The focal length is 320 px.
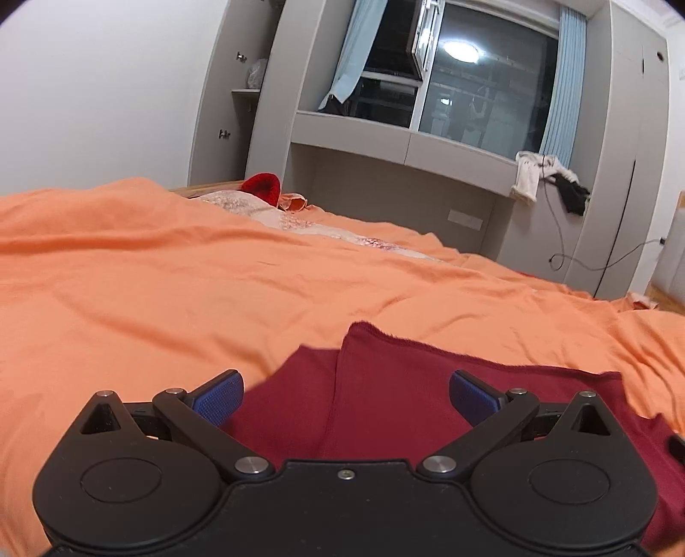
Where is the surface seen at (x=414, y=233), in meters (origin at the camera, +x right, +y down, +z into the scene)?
(0.248, -0.263, 1.253)

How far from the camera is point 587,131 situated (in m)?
1.50

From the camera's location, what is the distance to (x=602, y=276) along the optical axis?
1.56 meters

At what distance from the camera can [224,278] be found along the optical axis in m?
0.40

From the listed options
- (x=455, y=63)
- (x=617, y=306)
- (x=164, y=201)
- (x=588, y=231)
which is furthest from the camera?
(x=455, y=63)

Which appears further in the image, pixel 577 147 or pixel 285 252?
pixel 577 147

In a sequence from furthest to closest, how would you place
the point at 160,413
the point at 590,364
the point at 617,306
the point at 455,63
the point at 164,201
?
the point at 455,63 > the point at 617,306 > the point at 164,201 > the point at 590,364 > the point at 160,413

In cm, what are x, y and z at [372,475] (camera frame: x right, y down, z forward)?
(0.4, 3.6, 5.9)

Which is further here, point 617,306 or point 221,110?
point 221,110

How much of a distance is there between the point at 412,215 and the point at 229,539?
7.677 ft

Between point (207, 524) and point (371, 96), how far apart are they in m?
2.75

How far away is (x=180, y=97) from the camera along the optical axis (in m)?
1.38

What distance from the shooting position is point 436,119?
2.24m

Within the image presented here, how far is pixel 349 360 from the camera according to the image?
0.29 meters

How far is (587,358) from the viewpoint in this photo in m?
0.42

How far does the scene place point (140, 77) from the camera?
1055 millimetres

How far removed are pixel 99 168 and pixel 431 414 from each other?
5.586 feet

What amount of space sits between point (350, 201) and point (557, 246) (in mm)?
1465

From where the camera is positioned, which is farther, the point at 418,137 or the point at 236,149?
the point at 236,149

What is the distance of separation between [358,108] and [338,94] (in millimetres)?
616

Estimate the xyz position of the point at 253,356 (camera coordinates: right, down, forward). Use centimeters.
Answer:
(-8.6, 5.0, 26.7)

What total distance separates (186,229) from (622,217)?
220.5 cm

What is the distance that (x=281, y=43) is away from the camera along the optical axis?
1.52 metres
